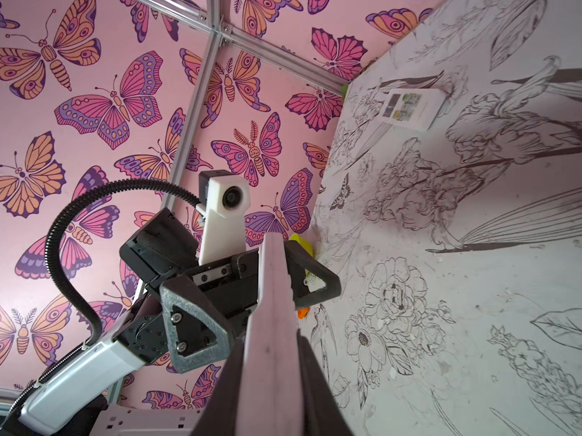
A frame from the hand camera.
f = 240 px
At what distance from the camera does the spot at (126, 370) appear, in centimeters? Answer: About 29.2 centimeters from the camera.
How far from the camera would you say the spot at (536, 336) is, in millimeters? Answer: Approximately 211 millimeters.
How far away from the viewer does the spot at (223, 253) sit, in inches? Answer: Its depth is about 9.5 inches.
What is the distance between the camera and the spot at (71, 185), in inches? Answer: Close to 22.9 inches.
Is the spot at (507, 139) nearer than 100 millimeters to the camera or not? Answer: No.
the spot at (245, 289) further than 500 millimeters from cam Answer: No.
